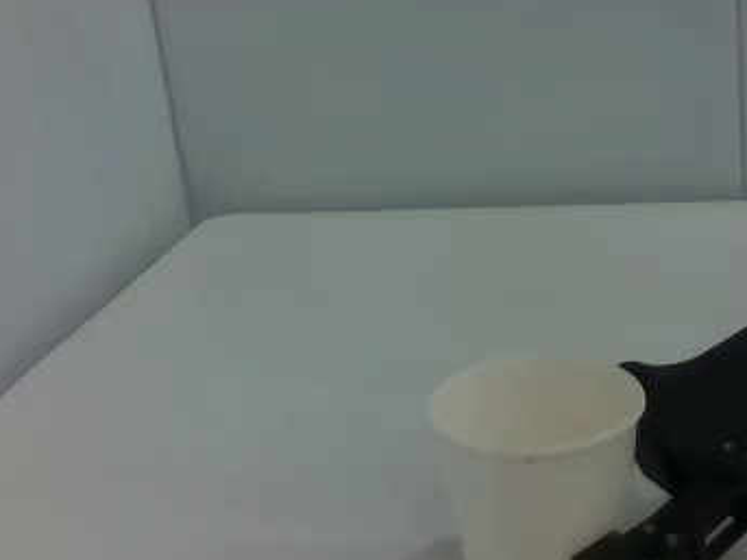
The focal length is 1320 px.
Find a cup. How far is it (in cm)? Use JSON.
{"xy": [539, 493], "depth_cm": 41.8}
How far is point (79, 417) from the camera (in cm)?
66.2
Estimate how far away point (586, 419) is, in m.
0.461
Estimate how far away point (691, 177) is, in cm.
87.1
